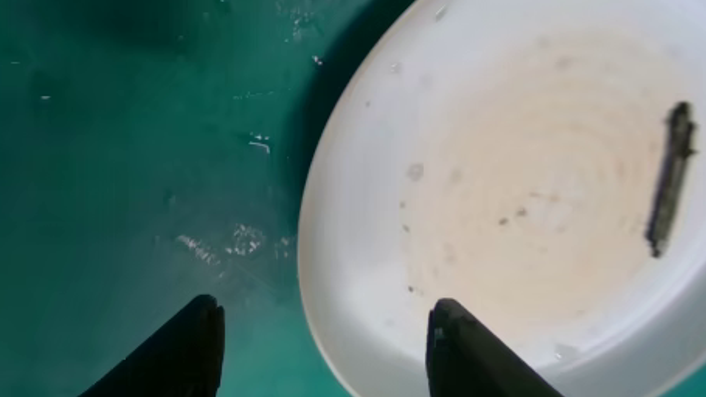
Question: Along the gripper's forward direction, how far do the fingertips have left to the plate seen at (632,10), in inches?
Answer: 3.7 inches

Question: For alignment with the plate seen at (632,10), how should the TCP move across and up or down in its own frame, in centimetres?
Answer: 9.9 centimetres right, then 4.0 centimetres up

